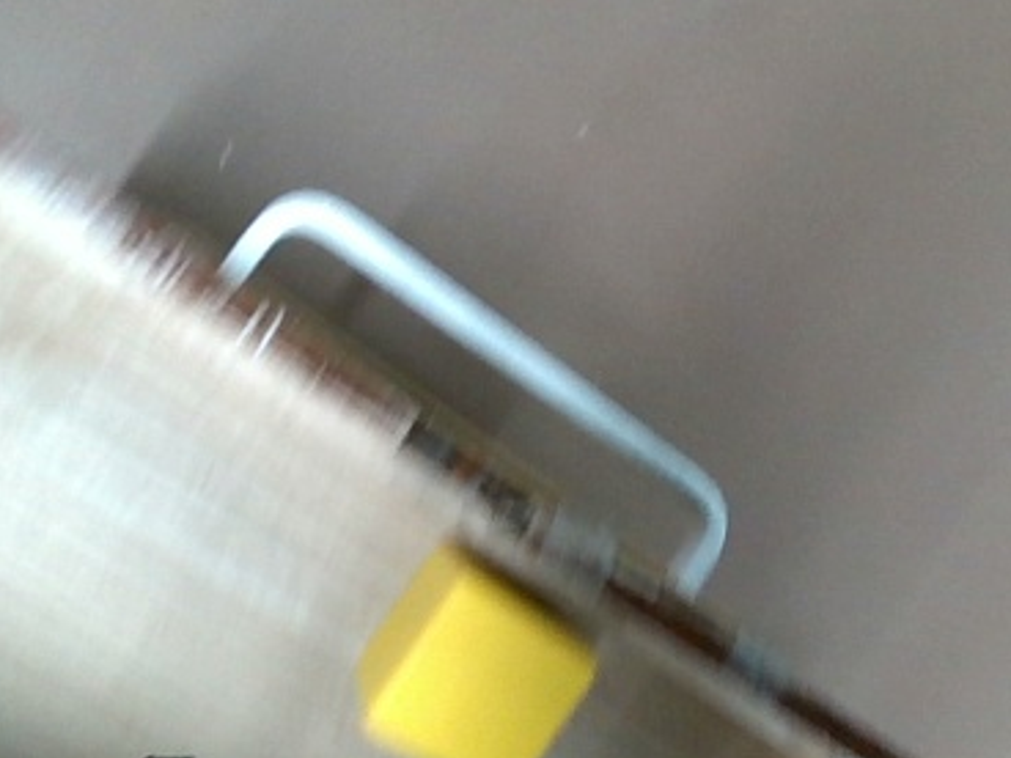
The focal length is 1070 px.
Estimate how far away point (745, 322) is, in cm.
47.5
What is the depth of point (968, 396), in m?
0.50
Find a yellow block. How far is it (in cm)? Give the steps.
Pixel: (473, 674)
Edge pixels: (385, 622), (555, 735)
Apparent size = √((555 − 385)² + (735 − 622)²) = 204 px
Real size ≈ 5.9 cm
Distance from the camera = focal length × real size / apparent size = 1070 × 5.9 / 204 = 30.9 cm
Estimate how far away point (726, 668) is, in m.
0.31
